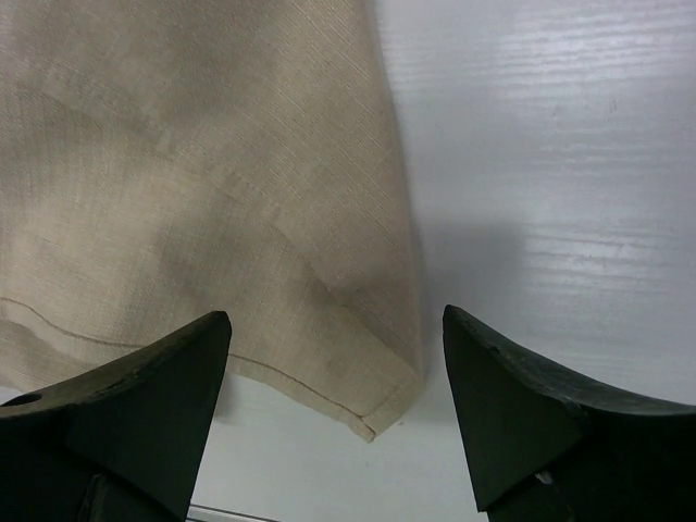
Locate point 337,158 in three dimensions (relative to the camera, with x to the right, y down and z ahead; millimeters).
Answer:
(-5, -40, 163)

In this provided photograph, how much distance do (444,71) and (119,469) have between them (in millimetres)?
145

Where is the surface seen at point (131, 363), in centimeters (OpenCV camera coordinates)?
(-4.9, 2.2, 9.5)

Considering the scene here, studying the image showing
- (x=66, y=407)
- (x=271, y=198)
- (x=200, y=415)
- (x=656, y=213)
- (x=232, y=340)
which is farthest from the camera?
(x=232, y=340)

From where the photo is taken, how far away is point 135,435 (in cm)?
8.5

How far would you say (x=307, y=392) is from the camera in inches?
7.89

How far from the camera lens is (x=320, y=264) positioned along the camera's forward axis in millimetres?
179

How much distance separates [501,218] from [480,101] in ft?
0.137

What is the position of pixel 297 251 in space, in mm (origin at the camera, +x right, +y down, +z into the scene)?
(-22, -5, 180)

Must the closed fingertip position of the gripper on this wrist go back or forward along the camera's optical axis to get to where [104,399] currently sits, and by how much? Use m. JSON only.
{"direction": "back", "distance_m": 0.074}

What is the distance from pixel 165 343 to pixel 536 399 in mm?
88

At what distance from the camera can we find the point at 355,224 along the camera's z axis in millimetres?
169

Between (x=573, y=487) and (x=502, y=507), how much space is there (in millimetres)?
34

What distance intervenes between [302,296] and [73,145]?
10.7cm

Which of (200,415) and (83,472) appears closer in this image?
(83,472)

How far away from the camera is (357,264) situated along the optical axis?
17.5cm

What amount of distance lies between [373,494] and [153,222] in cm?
16.6

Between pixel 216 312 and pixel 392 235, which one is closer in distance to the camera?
pixel 216 312

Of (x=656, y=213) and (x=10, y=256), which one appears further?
(x=10, y=256)

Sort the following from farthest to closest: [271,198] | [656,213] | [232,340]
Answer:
1. [232,340]
2. [271,198]
3. [656,213]

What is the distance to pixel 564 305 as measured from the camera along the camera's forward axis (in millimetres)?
162

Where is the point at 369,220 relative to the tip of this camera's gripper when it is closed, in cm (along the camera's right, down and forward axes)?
(1.3, -3.6, 1.8)

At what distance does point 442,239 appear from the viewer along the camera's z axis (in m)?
0.165

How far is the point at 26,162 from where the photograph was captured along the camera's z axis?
167 millimetres

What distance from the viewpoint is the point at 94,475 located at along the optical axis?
0.233ft

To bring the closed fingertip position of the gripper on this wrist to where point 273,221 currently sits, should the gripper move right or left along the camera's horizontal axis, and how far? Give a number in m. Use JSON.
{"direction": "left", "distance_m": 0.026}

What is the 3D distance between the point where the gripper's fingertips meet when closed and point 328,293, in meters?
0.034
